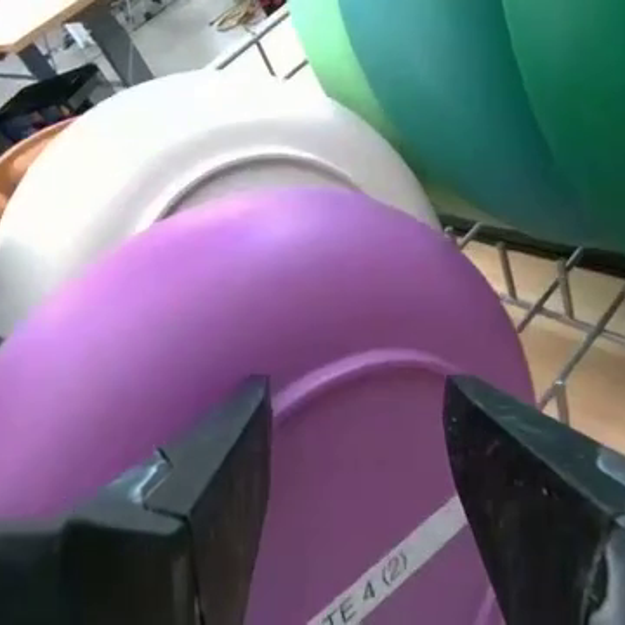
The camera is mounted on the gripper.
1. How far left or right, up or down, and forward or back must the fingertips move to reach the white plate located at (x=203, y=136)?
left by 0.05 meters, up by 0.05 meters, forward by 0.10 meters
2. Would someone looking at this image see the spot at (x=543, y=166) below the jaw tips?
no
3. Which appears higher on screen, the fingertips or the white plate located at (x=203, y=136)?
the white plate located at (x=203, y=136)
